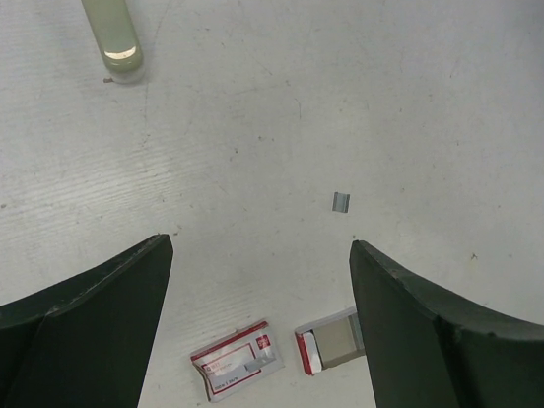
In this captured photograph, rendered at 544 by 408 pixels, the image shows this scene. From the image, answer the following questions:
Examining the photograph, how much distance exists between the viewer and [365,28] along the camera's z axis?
36.4 cm

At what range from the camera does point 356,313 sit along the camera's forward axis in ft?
1.139

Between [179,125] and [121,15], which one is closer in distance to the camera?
[121,15]

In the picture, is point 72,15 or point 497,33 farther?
point 497,33

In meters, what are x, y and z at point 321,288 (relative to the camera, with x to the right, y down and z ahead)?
(0.044, 0.075, 0.345)

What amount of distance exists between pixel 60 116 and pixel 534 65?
1.551 ft

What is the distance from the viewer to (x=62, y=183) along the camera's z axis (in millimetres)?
292

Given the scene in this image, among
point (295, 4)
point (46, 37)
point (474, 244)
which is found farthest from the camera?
point (474, 244)

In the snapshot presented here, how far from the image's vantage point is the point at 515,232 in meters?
0.404

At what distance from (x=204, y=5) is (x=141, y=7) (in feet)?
0.168

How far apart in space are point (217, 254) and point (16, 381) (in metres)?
0.259

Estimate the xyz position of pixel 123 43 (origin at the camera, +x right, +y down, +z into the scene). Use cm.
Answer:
(-10.4, -11.3, 27.0)

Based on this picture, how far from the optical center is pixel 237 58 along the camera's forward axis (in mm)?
330

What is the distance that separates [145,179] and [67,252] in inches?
3.13

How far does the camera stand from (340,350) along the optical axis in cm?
34.5

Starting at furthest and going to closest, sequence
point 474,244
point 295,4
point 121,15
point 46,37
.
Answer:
point 474,244, point 295,4, point 46,37, point 121,15

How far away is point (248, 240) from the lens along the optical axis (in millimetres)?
328

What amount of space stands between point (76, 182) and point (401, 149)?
28.6 centimetres

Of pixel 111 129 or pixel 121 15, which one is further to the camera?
pixel 111 129

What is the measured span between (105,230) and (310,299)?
0.590ft

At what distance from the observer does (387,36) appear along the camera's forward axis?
0.370 metres

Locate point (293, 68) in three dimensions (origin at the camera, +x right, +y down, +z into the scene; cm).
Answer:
(1.9, -12.0, 34.4)

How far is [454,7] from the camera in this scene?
0.392 metres
